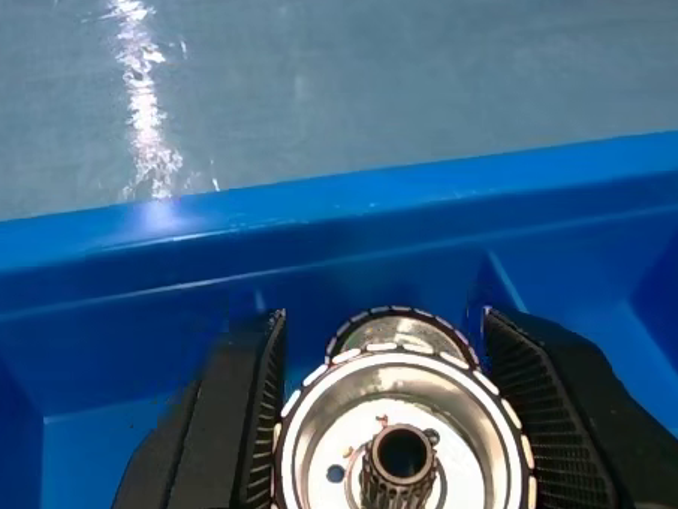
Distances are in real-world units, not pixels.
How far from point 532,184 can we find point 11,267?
108 millimetres

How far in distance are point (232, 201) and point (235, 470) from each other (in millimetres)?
68

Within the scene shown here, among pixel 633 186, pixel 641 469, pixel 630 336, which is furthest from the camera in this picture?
pixel 630 336

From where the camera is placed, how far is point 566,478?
0.073 m

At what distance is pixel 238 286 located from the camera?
0.127 metres

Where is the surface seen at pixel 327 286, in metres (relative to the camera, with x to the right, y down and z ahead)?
(-0.003, 0.007, 0.135)

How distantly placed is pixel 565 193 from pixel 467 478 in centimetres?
7.9

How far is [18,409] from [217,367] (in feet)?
0.259

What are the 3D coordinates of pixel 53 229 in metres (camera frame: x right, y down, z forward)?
(-0.056, -0.005, 0.113)

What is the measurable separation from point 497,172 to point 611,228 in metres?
0.040

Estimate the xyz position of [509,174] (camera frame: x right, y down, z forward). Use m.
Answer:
(0.038, -0.018, 0.134)

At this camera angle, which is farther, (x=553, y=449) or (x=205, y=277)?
(x=205, y=277)

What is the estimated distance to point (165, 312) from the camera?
127 mm

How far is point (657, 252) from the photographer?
171 millimetres

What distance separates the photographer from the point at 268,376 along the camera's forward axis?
0.081 meters

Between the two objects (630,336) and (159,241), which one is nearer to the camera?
(159,241)

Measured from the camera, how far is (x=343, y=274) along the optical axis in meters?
0.134

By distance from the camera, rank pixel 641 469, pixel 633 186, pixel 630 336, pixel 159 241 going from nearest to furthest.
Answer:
pixel 641 469 → pixel 159 241 → pixel 633 186 → pixel 630 336

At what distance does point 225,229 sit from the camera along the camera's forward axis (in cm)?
11.6

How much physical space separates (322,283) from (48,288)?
5.7 centimetres

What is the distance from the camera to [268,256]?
124mm

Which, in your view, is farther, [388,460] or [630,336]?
[630,336]

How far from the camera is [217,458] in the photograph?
0.211 ft
